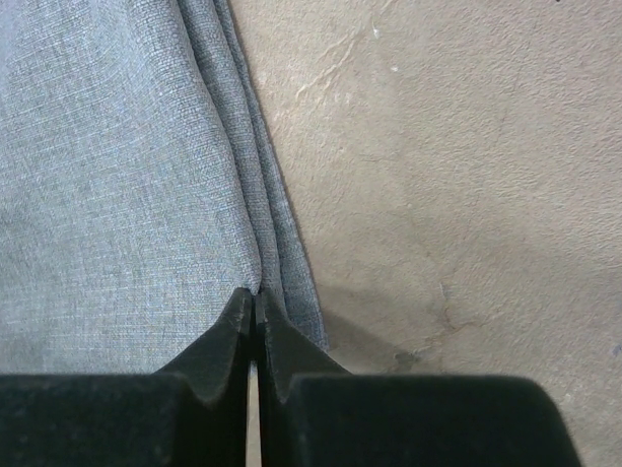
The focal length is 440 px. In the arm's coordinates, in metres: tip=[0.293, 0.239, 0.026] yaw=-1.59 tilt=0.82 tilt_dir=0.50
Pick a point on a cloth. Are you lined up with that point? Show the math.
Cloth: pixel (57, 121)
Spot straight below the gripper: (269, 286)
Gap right in the image ≈ -0.095 m
Gap up in the image ≈ 0.062 m
Image right, in the arm's axes = (cos(yaw), sin(yaw)) = (cos(-1.59), sin(-1.59)) = (-0.019, -1.000)
Image up, in the arm's axes = (-sin(yaw), cos(yaw)) = (1.000, -0.019)
Move = gap right × image right + gap up × image up = -0.095 × (-0.019, -1.000) + 0.062 × (1.000, -0.019) = (0.064, 0.094) m
New position = tip + move = (0.293, 0.239) + (0.064, 0.094) = (0.357, 0.333) m
Length of the move = √(0.064² + 0.094²) = 0.114 m
Lined up (within 0.02 m)? 0.114 ≥ 0.02, so no
